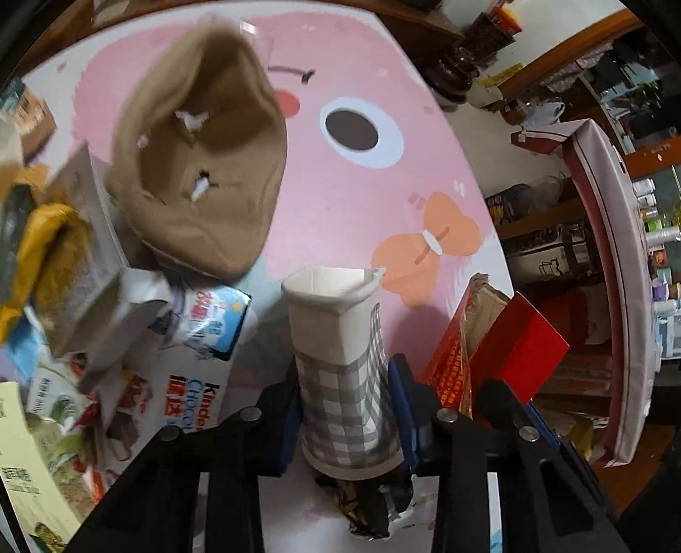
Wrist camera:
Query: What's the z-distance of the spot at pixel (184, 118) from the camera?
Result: about 0.100 m
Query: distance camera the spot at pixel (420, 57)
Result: about 1.092 m
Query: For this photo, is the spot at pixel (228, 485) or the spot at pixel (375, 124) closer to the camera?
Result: the spot at pixel (228, 485)
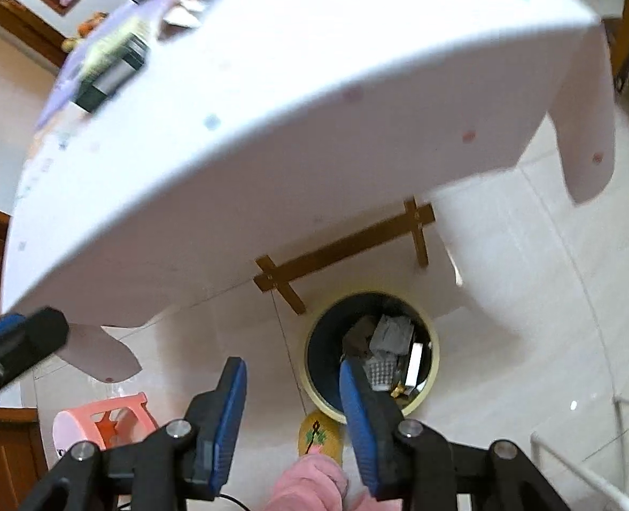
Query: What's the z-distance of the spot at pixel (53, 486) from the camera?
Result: about 0.040 m
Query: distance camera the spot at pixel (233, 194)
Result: about 0.213 m
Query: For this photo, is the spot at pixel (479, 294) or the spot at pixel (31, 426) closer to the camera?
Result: the spot at pixel (479, 294)
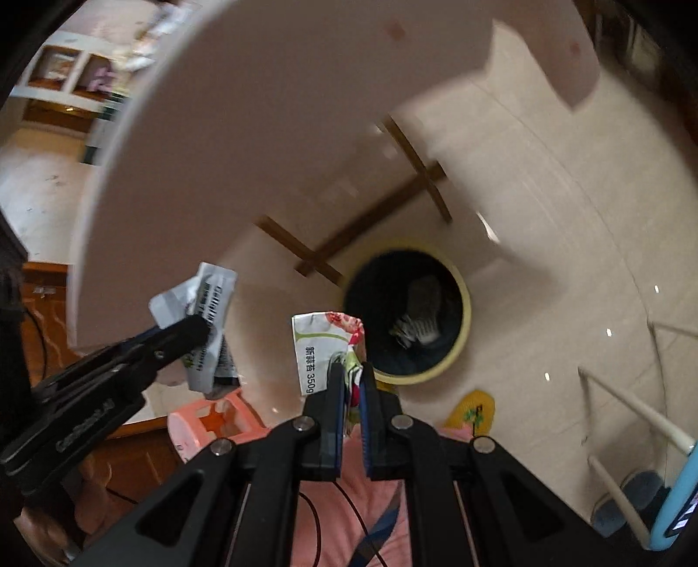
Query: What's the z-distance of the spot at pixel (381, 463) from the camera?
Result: about 0.065 m
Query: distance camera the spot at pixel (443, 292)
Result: about 0.583 m
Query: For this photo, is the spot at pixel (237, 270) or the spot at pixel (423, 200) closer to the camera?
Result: the spot at pixel (423, 200)
